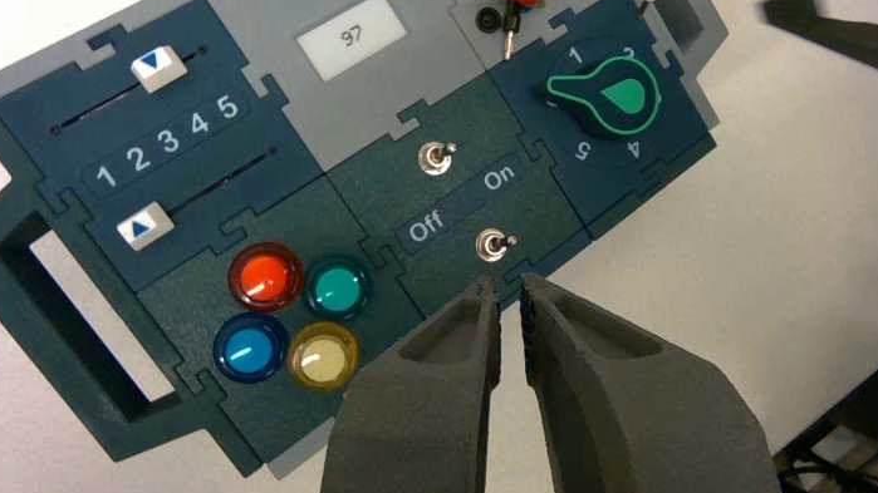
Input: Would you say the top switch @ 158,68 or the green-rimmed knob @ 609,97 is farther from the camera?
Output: The green-rimmed knob.
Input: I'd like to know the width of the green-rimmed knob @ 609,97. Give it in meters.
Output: 0.050 meters.
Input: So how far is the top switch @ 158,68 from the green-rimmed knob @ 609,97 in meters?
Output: 0.215 meters.
